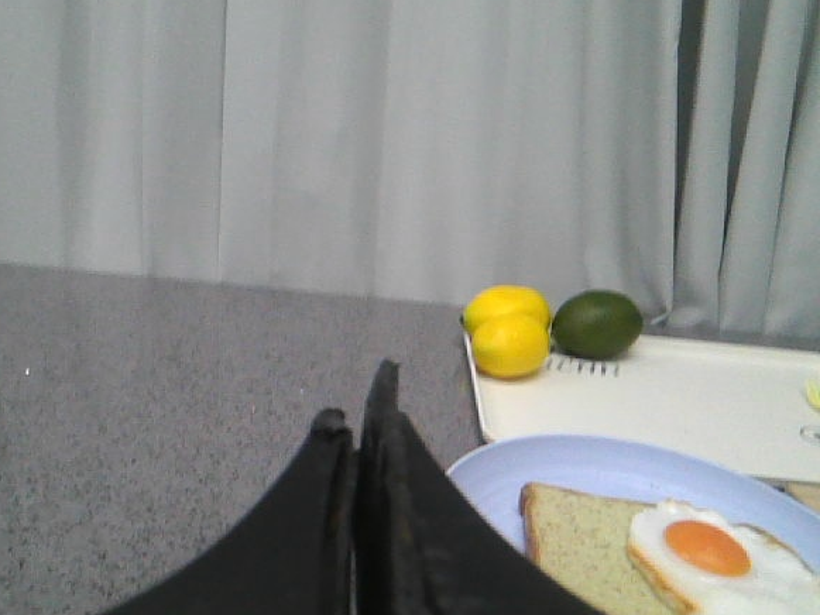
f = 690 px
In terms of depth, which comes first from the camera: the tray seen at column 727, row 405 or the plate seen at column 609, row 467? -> The plate
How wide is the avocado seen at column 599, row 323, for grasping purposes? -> 8.1 centimetres
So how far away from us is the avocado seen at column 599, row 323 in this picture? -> 63.9 centimetres
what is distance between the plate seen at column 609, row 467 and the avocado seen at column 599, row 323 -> 22.1 centimetres
